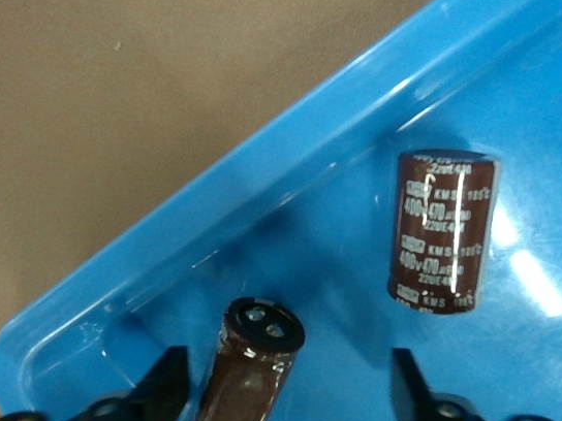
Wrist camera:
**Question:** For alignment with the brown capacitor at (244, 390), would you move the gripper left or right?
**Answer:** Left.

